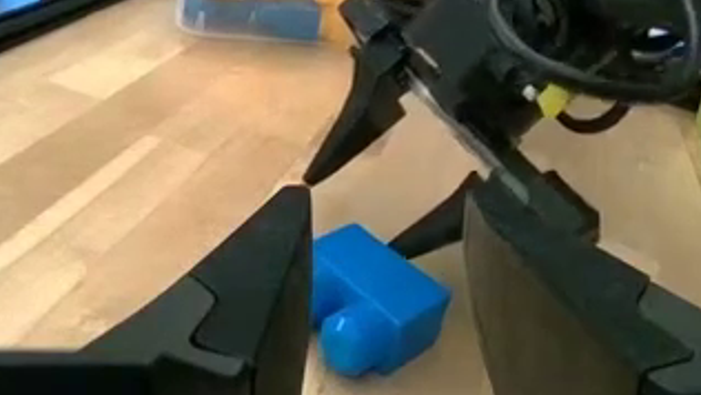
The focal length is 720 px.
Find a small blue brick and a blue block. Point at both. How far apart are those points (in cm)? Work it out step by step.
Small blue brick: at (287, 16), depth ~ 65.9 cm
Blue block: at (376, 302), depth ~ 30.9 cm
Offset across the image ~ 16.9 cm
Depth offset = 65.9 - 30.9 = 35.0 cm
Straight-line distance = sqrt(offset across the image**2 + depth offset**2) = sqrt(16.9**2 + 35.0**2) = 38.9 cm
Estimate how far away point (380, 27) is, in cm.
39.0
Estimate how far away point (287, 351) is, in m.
0.078
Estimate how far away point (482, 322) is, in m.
0.095
